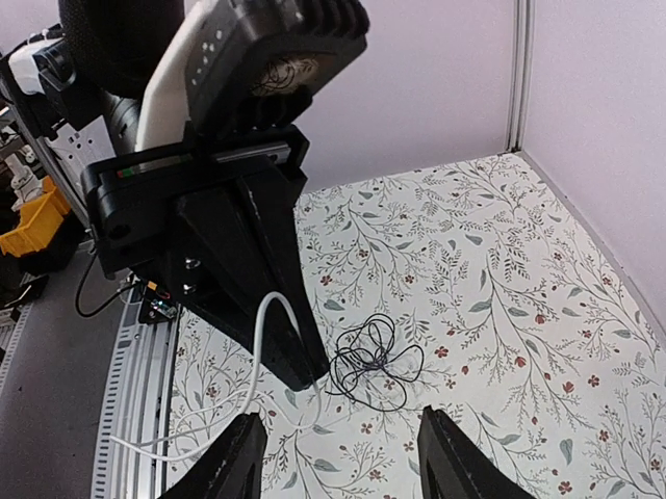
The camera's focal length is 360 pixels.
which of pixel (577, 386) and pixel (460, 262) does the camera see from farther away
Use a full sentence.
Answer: In terms of distance to the camera, between pixel (577, 386) and pixel (460, 262) the larger belongs to pixel (460, 262).
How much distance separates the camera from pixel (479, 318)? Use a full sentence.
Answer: Looking through the camera, pixel (479, 318) is about 17.7 inches away.
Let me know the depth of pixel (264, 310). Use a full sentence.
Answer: The z-distance from the camera to pixel (264, 310) is 4.6 inches.
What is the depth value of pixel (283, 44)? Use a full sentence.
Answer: From where the picture was taken, pixel (283, 44) is about 2.7 inches away.
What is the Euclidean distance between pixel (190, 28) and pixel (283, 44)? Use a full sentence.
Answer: Going straight from pixel (190, 28) to pixel (283, 44) covers 1.3 inches.
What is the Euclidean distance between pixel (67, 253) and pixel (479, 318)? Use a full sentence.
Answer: The distance of pixel (67, 253) from pixel (479, 318) is about 35.2 inches.
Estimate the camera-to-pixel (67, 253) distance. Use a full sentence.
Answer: From the lens, pixel (67, 253) is about 27.7 inches away.
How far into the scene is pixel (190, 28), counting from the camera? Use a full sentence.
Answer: In camera coordinates, pixel (190, 28) has a depth of 3.1 inches.
